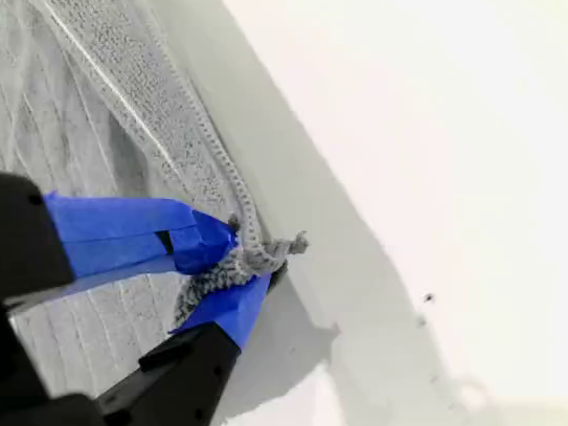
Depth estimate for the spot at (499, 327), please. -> 0.145 m.
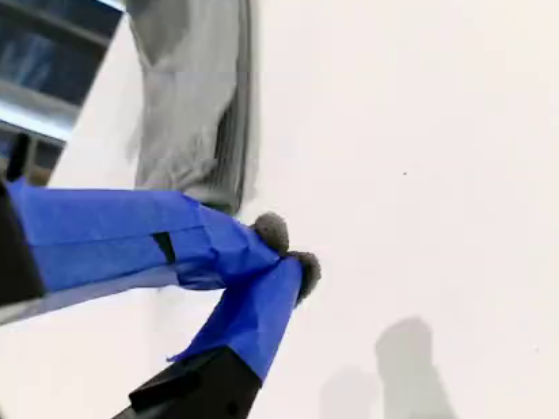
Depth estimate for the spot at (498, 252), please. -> 0.138 m.
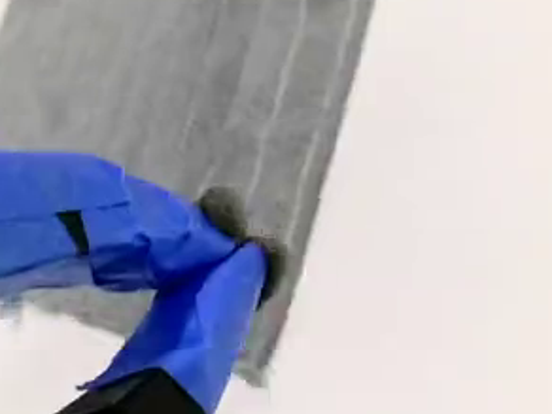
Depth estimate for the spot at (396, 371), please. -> 0.234 m.
